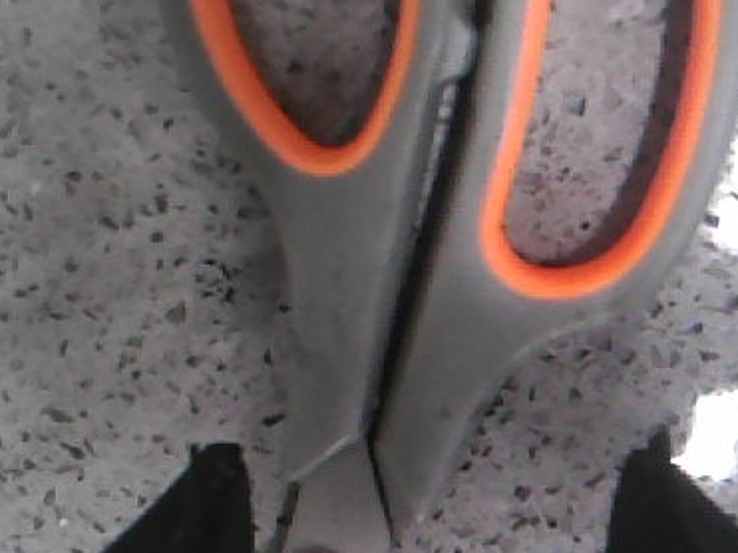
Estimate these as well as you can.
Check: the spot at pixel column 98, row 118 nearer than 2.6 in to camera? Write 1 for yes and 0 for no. 0
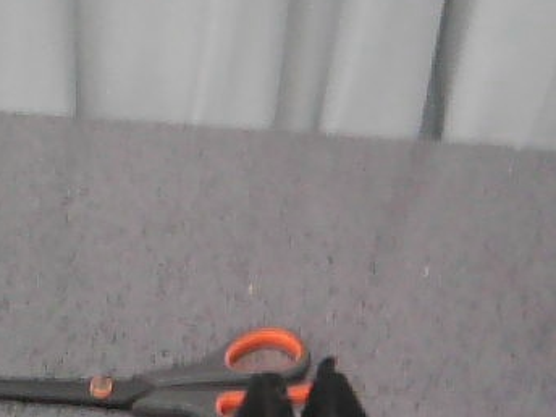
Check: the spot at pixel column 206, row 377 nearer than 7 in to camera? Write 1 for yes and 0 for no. 0
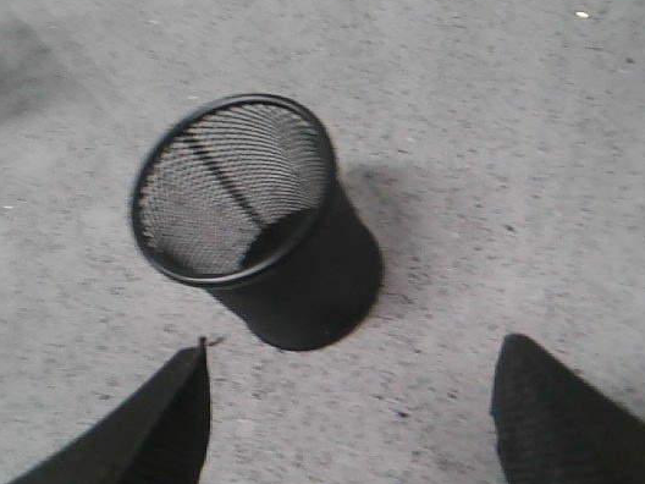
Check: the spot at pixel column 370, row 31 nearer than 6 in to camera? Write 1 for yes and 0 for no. 0
